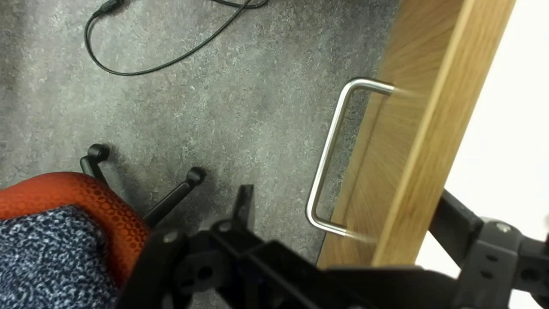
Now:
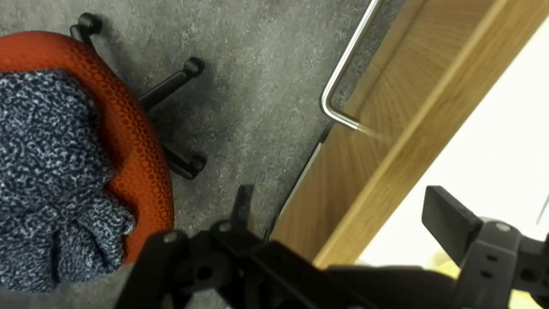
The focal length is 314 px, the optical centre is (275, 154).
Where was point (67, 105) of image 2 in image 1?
[76, 240]
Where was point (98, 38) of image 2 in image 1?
[105, 164]
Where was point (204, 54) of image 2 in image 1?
[205, 162]
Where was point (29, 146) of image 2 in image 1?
[38, 288]
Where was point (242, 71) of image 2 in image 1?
[241, 172]
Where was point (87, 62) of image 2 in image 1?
[95, 194]
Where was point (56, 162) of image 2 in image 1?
[64, 301]
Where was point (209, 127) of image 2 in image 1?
hidden
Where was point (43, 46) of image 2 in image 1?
[55, 187]
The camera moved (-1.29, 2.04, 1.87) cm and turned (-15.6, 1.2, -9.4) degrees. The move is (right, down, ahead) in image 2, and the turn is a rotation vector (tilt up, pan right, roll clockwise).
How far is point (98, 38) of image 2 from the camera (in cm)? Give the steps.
Same point in image 1: (105, 164)
Lens distortion: small
Corrected for the turn = (105, 164) rotated by (15.6, -1.2, 9.4) degrees = (97, 46)
Shift in y = 46 − 38 = 8 px, too small to triangulate
Estimated depth ≈ 102.5 cm
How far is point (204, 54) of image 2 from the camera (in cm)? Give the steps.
Same point in image 1: (205, 162)
Lens distortion: small
Corrected for the turn = (205, 162) rotated by (15.6, -1.2, 9.4) degrees = (202, 62)
Shift in y = 62 − 54 = 8 px, too small to triangulate
Estimated depth ≈ 98.6 cm
